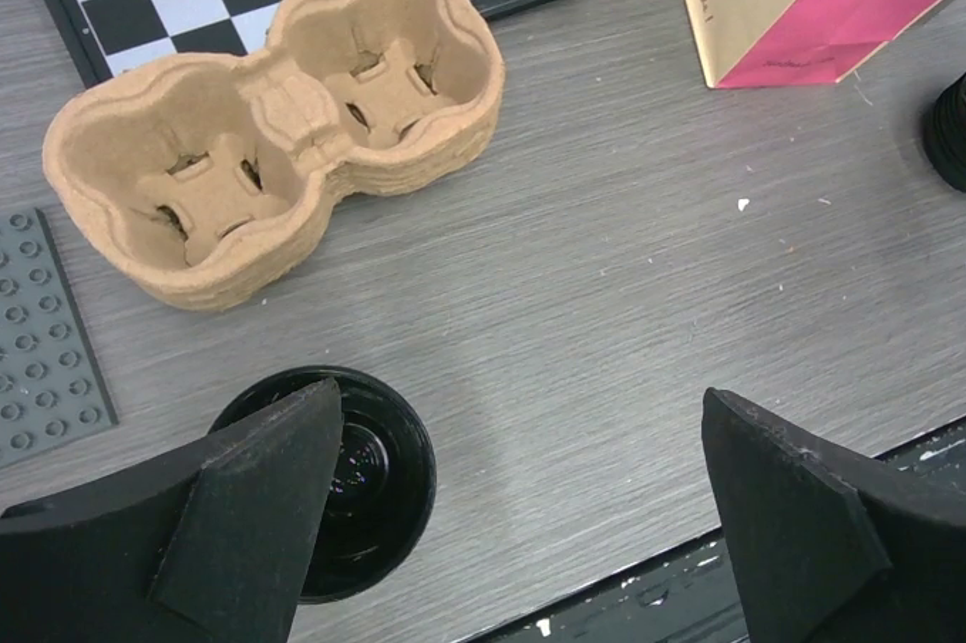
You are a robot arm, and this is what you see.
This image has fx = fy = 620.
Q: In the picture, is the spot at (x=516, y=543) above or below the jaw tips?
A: below
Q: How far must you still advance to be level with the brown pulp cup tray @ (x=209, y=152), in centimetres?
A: roughly 19.4 cm
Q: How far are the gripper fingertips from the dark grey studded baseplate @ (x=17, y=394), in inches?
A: roughly 12.2 in
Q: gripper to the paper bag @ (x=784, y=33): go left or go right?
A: right
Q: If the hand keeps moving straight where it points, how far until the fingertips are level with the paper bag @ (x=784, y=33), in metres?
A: roughly 0.299 m
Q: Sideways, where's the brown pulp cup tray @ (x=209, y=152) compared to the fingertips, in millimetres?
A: left: 165 mm
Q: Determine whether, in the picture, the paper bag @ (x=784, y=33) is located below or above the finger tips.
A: above
